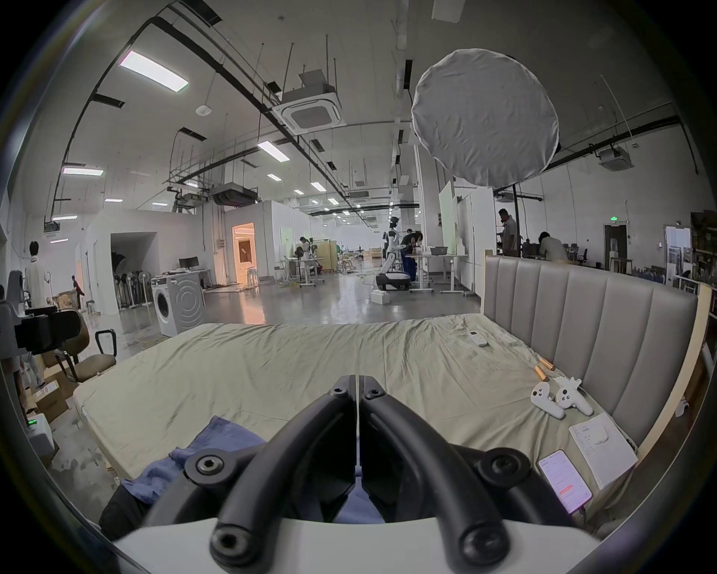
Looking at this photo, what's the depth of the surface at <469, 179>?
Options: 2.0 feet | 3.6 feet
3.6 feet
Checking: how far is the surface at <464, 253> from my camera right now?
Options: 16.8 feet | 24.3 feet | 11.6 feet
11.6 feet
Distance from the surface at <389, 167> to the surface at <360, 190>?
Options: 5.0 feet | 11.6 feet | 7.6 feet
5.0 feet
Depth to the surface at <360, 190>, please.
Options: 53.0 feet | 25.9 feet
25.9 feet
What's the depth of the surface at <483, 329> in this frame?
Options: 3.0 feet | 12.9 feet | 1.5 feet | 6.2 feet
3.0 feet
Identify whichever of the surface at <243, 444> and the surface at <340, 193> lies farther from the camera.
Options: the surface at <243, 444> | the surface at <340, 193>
the surface at <340, 193>
